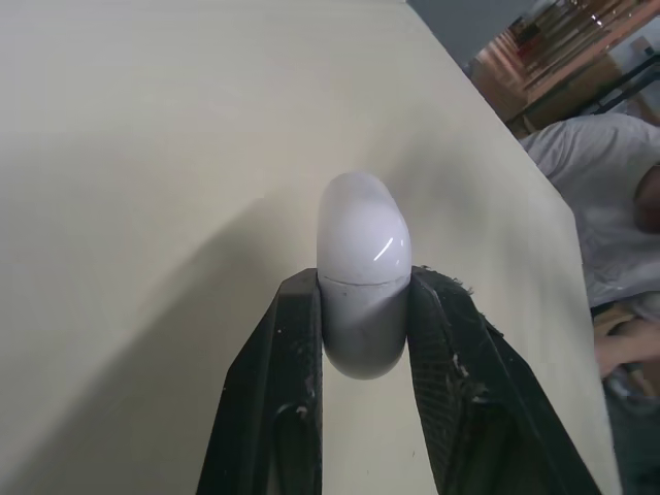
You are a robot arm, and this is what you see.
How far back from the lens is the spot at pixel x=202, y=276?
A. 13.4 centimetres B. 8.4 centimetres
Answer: A. 13.4 centimetres
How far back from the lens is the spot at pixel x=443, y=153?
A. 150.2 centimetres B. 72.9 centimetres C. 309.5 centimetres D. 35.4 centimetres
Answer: D. 35.4 centimetres
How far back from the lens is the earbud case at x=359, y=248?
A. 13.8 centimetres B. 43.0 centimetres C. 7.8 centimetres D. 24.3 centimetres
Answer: C. 7.8 centimetres
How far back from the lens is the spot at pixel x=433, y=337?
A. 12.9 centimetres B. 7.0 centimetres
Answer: B. 7.0 centimetres
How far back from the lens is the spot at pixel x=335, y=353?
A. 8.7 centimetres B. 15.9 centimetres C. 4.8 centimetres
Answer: A. 8.7 centimetres
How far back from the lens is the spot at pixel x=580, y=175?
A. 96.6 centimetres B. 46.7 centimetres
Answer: A. 96.6 centimetres
